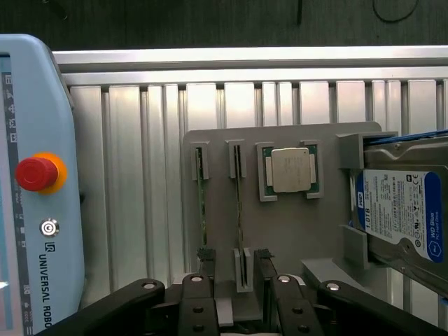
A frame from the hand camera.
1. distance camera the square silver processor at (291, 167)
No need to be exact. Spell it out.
Eleven inches.
